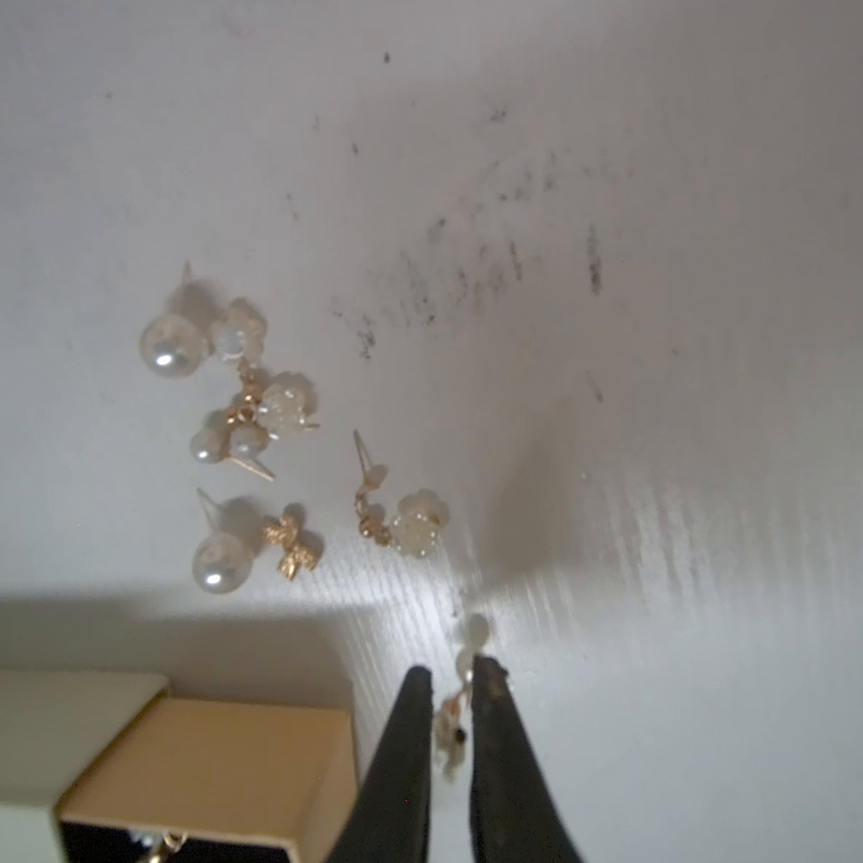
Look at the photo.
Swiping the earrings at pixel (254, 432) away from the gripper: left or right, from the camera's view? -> Left.
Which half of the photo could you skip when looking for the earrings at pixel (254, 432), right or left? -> Right.
